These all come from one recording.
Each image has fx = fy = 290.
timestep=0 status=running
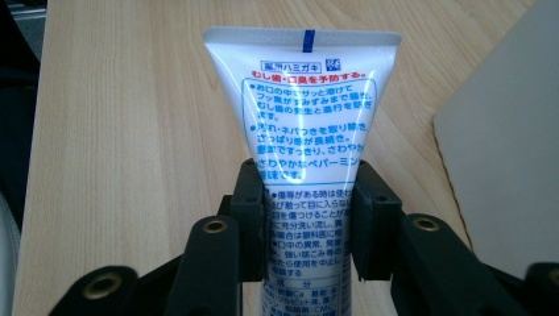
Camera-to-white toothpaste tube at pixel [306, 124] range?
~7.9 centimetres
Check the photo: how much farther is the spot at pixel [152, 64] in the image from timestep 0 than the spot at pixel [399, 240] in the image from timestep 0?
~15.2 centimetres
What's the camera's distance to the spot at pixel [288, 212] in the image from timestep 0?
~8.1 centimetres
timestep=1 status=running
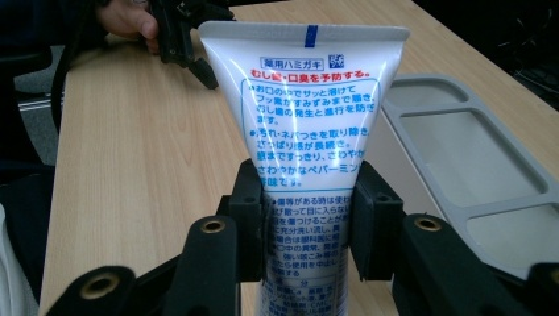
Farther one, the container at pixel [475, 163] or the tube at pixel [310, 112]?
the container
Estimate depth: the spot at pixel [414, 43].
~46.5 centimetres
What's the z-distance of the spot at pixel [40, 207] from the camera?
~28.2 centimetres
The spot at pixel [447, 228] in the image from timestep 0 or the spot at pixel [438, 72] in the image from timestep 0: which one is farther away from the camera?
the spot at pixel [438, 72] in the image from timestep 0
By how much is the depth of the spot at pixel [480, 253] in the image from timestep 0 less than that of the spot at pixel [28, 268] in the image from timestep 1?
8.5 centimetres
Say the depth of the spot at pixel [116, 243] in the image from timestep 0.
~16.6 centimetres
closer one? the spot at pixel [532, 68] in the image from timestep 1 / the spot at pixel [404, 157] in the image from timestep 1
the spot at pixel [404, 157] in the image from timestep 1
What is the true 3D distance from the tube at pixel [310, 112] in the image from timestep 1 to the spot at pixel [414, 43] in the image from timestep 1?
~47.3 centimetres
